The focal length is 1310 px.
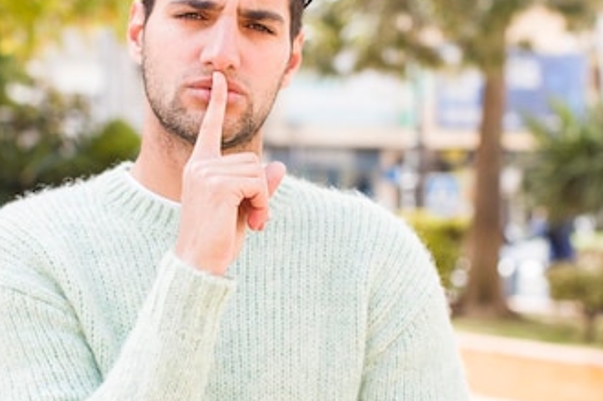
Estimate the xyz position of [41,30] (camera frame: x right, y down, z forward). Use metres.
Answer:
(-1.77, -1.16, 8.85)

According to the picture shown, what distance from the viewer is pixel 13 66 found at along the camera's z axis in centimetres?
1994

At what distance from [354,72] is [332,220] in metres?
14.9

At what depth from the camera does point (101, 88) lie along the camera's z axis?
114 ft

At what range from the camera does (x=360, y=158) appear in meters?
40.4

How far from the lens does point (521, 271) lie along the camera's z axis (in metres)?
24.2

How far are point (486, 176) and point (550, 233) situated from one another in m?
4.05

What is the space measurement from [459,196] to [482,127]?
763 inches

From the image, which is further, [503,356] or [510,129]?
[510,129]

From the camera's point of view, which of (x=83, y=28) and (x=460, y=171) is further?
(x=460, y=171)

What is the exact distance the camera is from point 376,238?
2.05m

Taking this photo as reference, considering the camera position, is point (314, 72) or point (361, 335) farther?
point (314, 72)

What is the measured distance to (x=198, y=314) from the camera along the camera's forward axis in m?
1.66

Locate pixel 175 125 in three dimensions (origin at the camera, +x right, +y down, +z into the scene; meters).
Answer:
(-0.18, -0.11, 1.85)

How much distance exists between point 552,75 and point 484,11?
24463 mm

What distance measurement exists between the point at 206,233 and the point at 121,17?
707 cm

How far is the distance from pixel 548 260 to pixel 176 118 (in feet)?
65.2

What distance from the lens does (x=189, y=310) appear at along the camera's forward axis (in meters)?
1.65

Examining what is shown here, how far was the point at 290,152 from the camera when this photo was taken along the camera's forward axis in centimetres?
3848

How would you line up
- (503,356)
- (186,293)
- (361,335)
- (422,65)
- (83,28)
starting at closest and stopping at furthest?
1. (186,293)
2. (361,335)
3. (83,28)
4. (503,356)
5. (422,65)

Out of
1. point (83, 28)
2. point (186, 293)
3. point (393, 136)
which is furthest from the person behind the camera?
point (393, 136)

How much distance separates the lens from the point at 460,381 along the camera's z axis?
6.66 ft

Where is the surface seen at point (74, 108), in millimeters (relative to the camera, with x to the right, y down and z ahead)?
(-3786, -1529, 21649)
